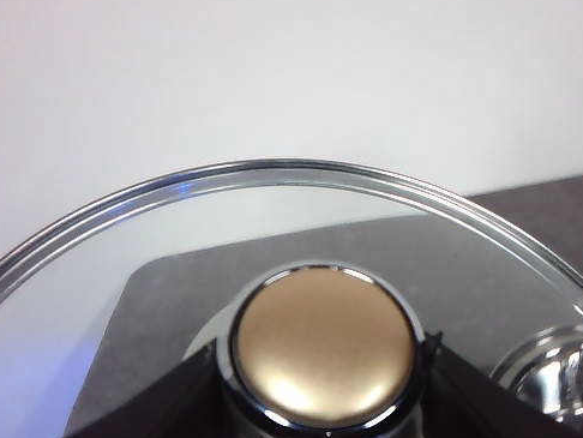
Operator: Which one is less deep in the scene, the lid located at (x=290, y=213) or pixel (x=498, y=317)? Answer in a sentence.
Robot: Pixel (x=498, y=317) is closest.
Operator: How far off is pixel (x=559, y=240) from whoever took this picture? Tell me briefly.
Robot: About 72.6 cm from the camera.
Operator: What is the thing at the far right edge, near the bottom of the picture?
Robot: It is a shiny, round, silver metal object that is only partly in view.
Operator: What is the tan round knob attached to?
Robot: It is on top of a clear glass lid with a metal rim.
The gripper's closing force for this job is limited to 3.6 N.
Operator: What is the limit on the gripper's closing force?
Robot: 3.6 N
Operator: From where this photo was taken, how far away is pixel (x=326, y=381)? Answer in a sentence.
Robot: Its depth is about 9.8 cm.
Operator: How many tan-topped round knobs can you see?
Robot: There is one.
